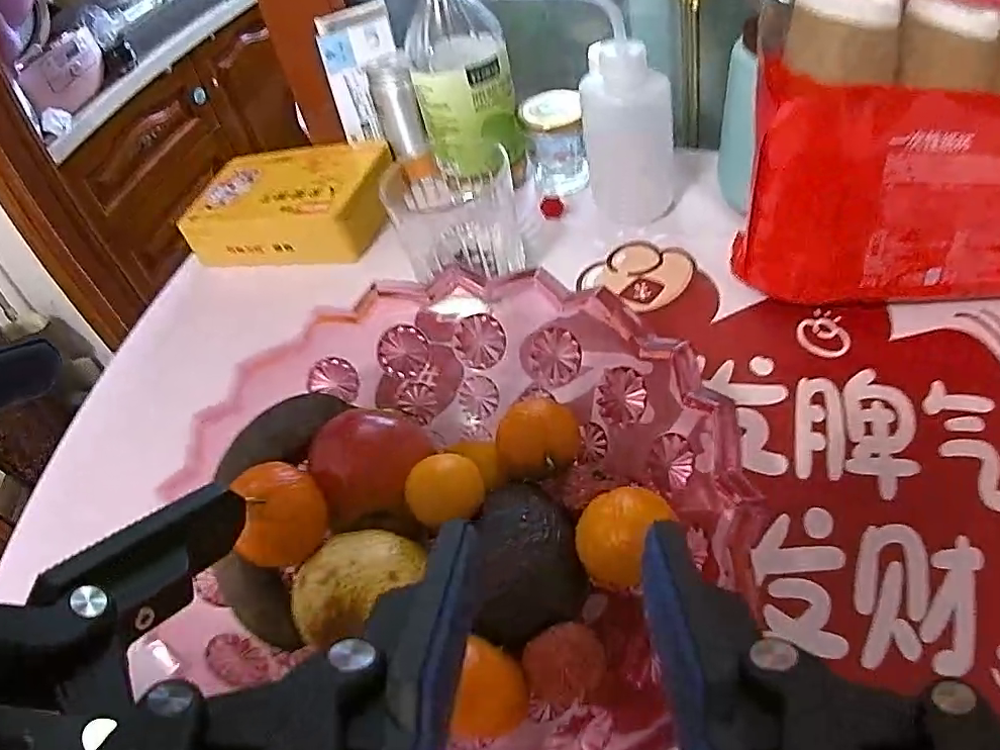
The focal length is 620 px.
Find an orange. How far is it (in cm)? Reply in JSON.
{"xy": [609, 536], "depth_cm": 22.8}
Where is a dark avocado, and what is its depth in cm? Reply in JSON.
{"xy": [531, 576], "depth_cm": 23.1}
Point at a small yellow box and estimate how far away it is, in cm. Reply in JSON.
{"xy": [279, 207], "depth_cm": 43.4}
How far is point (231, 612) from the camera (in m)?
0.24
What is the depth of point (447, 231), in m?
0.39
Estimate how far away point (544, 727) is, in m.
0.21
